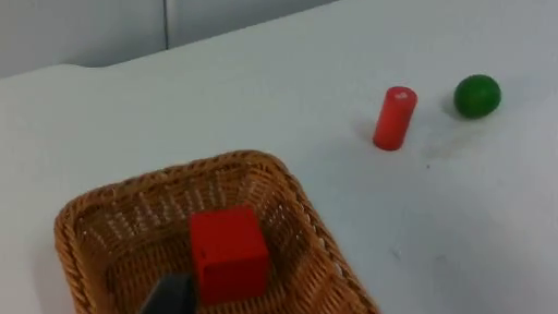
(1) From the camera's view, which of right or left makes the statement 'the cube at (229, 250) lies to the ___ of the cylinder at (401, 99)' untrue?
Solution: Right
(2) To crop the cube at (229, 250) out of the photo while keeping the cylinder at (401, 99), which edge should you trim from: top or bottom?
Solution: Bottom
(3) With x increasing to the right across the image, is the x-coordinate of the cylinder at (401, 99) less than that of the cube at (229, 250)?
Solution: No
